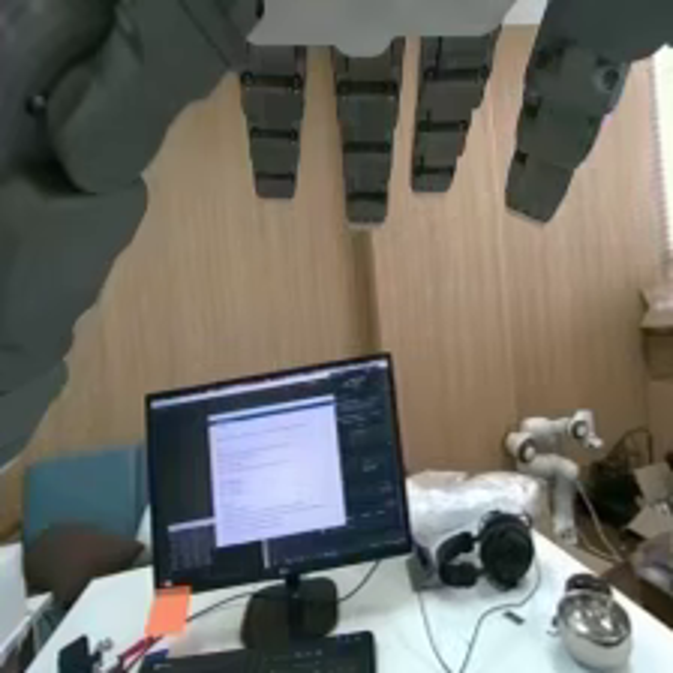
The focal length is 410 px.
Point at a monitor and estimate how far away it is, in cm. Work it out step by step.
Position in the image: (286, 476)
Edges: (154, 519), (405, 490)
Apparent size = √((405 - 154)² + (519 - 490)²) = 253 px
True size ≈ 53.5 cm
Depth = focal length · true size / apparent size = 410 · 53.5 / 253 = 86.7 cm
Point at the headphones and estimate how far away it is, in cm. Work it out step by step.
Position in the image: (506, 548)
Edges: (437, 549), (533, 549)
Apparent size = 533 - 437 = 96 px
True size ≈ 20.8 cm
Depth = focal length · true size / apparent size = 410 · 20.8 / 96 = 88.8 cm
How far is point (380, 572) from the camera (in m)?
0.993
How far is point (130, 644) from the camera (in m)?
0.875
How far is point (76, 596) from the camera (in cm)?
169.8
